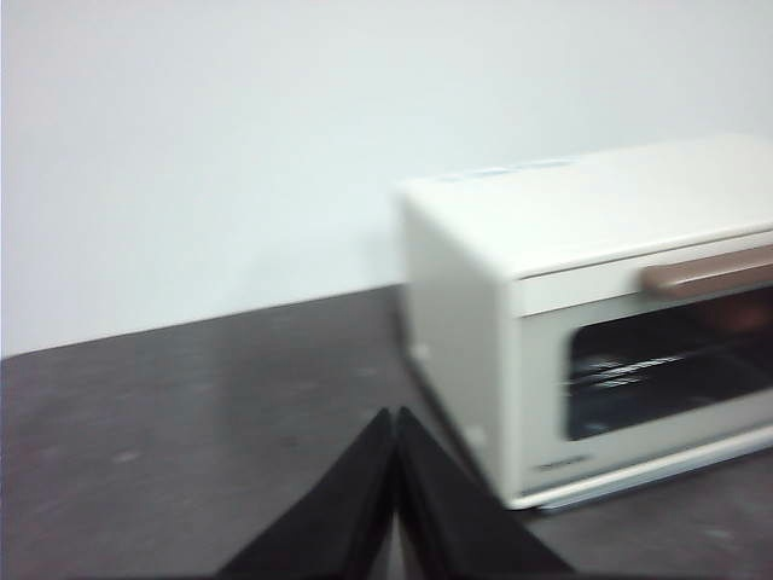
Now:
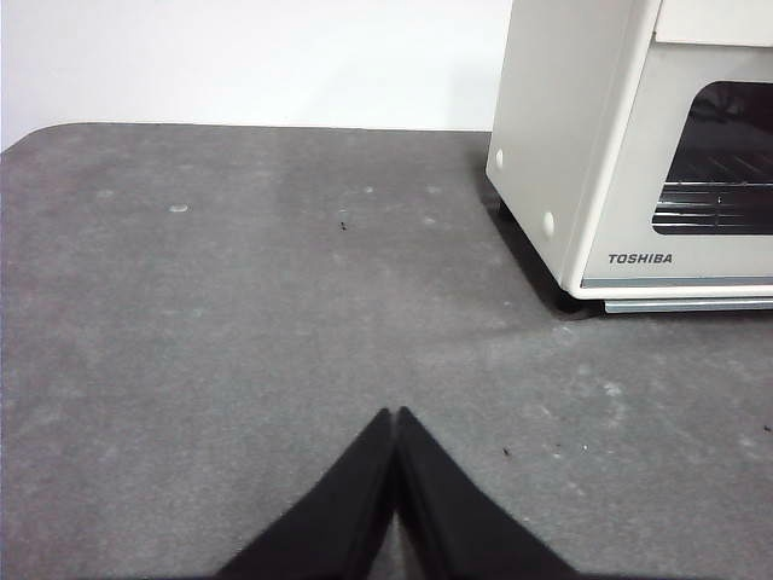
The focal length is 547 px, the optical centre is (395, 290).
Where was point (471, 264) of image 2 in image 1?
hidden
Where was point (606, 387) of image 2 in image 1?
out of view
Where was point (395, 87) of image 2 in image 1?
[315, 264]
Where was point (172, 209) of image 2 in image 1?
[119, 459]
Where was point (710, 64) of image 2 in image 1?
[568, 318]
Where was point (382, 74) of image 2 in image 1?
[300, 255]
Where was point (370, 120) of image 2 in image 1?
[297, 295]
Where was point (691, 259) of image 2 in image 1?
[601, 453]
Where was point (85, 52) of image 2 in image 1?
[7, 293]
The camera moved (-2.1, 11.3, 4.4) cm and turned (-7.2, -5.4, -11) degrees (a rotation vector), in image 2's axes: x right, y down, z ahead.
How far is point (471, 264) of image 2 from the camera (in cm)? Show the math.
In image 1: hidden, so can't triangulate
Depth by eye ≈ 43.1 cm
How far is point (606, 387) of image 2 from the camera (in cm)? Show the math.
In image 1: out of view, so can't triangulate
Depth by eye ≈ 31.8 cm
